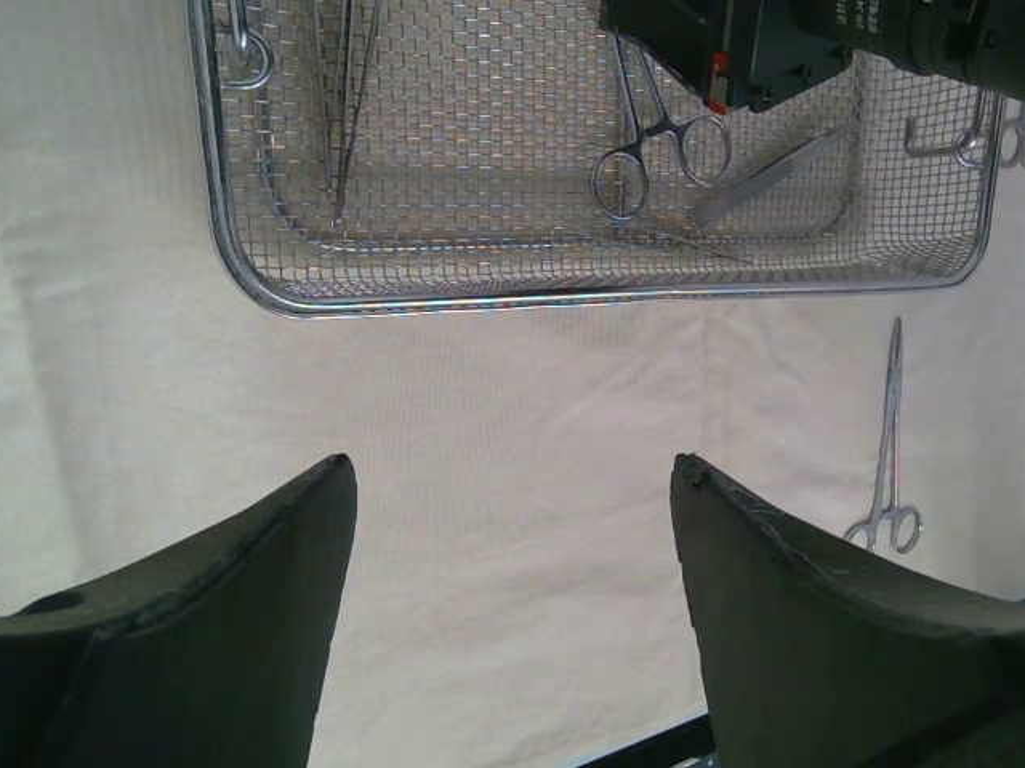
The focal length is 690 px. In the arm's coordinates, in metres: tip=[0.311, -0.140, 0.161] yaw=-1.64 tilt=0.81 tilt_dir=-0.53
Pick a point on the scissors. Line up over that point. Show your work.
Scissors: pixel (896, 512)
Going straight down, the gripper lands at: (360, 373)
Gap right in the image ≈ 0.348 m
Gap up in the image ≈ -0.117 m
Image right, in the arm's axes = (cos(yaw), sin(yaw)) = (cos(-1.64), sin(-1.64)) = (-0.069, -0.998)
Image up, in the arm's axes = (-sin(yaw), cos(yaw)) = (0.998, -0.069)
Move = gap right * image right + gap up * image up = 0.348 * (-0.069, -0.998) + (-0.117) * (0.998, -0.069) = (-0.141, -0.339) m
Target = tip + move = (0.311, -0.140) + (-0.141, -0.339) = (0.170, -0.479) m
Length of the move = sqrt((-0.141)^2 + (-0.339)^2) = 0.367 m
Lined up already (within 0.02 m)? 0.367 >= 0.02, so no
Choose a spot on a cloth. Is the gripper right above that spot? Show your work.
Cloth: pixel (79, 407)
Going straight down, the gripper lands at: (360, 373)
Gap right in the image ≈ -0.099 m
Gap up in the image ≈ -0.005 m
Image right, in the arm's axes = (cos(yaw), sin(yaw)) = (cos(-1.64), sin(-1.64)) = (-0.069, -0.998)
Image up, in the arm's axes = (-sin(yaw), cos(yaw)) = (0.998, -0.069)
Move = gap right * image right + gap up * image up = -0.099 * (-0.069, -0.998) + (-0.005) * (0.998, -0.069) = (0.002, 0.099) m
Target = tip + move = (0.311, -0.140) + (0.002, 0.099) = (0.313, -0.041) m
Length of the move = sqrt(0.002^2 + 0.099^2) = 0.099 m
Lined up (within 0.02 m)? 0.099 >= 0.02, so no
